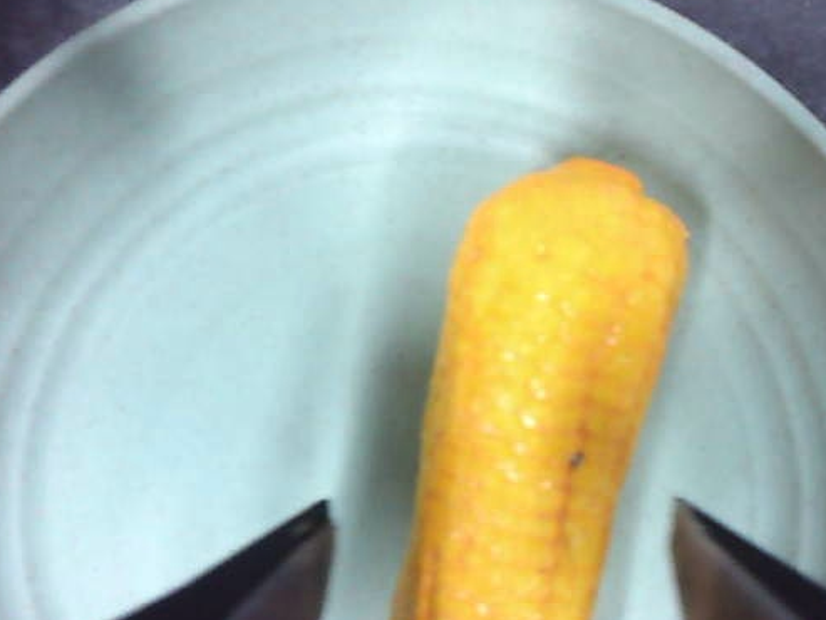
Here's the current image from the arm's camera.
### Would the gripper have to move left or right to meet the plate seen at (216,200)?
I'm going with left.

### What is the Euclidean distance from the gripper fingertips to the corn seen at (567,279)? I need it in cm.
4.5 cm away.

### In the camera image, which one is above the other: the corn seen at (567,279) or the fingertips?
The corn seen at (567,279) appears above the fingertips in the camera image.

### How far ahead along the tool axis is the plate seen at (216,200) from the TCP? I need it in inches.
1.4 in.

